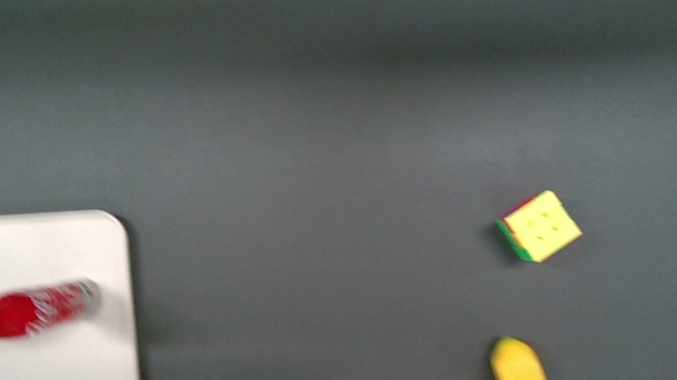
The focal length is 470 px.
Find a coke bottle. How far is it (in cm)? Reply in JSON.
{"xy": [23, 313], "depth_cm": 47.3}
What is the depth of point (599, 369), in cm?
55.5
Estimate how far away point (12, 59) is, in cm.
58.3
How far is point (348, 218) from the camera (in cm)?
56.5
